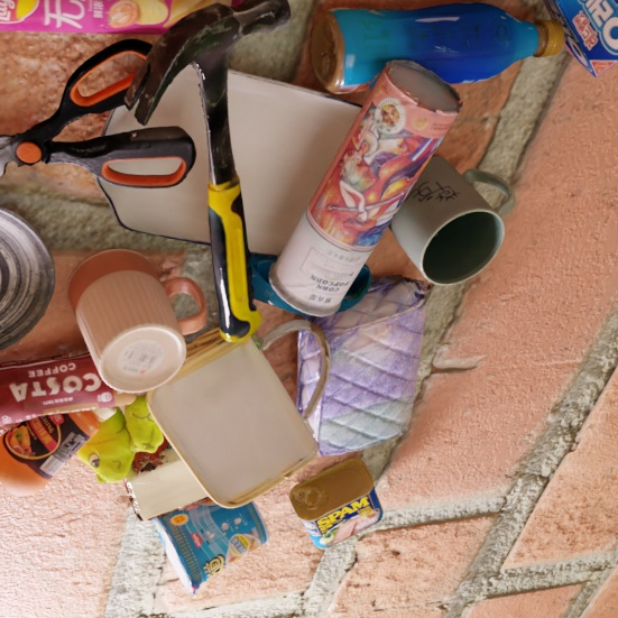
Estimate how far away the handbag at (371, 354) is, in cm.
108.4
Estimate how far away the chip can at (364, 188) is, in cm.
85.0
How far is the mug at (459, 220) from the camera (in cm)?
94.8
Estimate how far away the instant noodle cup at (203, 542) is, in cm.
118.8
